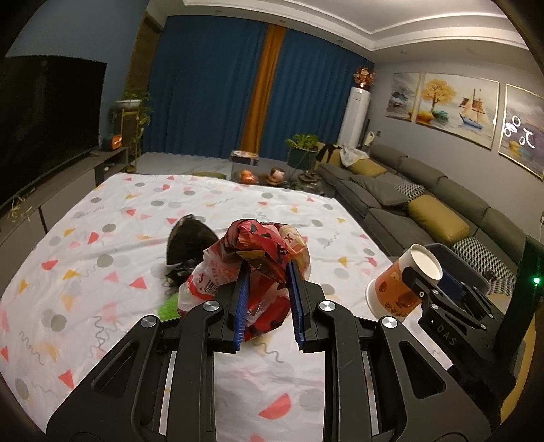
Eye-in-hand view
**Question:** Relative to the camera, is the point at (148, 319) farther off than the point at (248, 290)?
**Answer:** no

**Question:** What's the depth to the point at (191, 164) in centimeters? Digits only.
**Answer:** 270

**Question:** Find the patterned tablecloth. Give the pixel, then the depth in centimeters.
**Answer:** (102, 238), 29 cm

